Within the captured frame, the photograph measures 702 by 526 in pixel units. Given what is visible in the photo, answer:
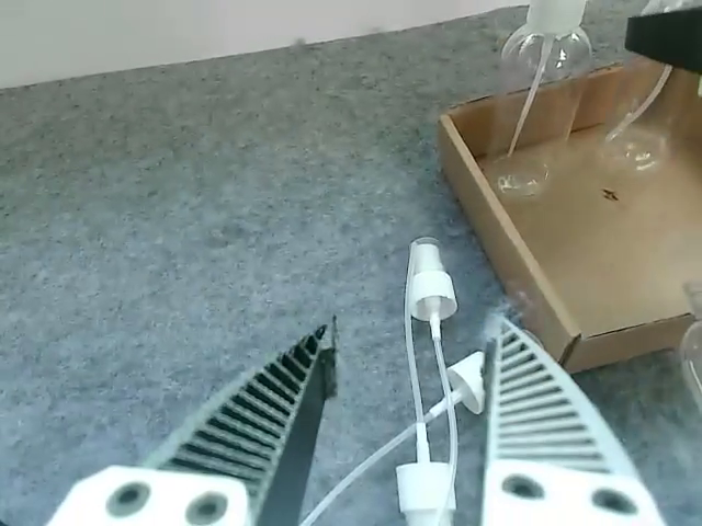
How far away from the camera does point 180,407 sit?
243mm

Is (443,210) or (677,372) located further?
(443,210)

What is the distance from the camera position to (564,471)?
0.077 m

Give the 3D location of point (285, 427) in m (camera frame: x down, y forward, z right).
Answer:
(0.032, 0.097, -0.013)

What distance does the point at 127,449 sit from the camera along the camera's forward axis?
0.233 meters

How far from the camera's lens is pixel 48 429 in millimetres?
244

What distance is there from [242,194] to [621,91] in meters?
0.242

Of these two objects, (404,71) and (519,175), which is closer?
(519,175)

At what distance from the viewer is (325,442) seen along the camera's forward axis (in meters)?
0.225

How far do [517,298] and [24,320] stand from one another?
272mm

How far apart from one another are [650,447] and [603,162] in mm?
168

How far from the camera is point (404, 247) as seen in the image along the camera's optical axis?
0.282 metres

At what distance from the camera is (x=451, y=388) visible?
9.25 inches

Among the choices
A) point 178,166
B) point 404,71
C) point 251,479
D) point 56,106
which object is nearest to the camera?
point 251,479

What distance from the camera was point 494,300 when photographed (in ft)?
0.838

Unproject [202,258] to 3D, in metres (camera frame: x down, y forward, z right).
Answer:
(-0.003, 0.296, -0.088)

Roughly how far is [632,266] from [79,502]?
0.263 m

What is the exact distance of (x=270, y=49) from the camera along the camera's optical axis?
41.9 cm

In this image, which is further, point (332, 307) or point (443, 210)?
point (443, 210)

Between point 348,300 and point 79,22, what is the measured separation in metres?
0.329

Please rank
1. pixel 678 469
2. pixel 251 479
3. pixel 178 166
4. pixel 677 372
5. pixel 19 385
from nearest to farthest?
pixel 251 479 → pixel 678 469 → pixel 677 372 → pixel 19 385 → pixel 178 166

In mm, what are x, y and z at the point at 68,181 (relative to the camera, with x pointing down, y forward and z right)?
(-58, 351, -199)

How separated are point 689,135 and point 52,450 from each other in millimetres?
388
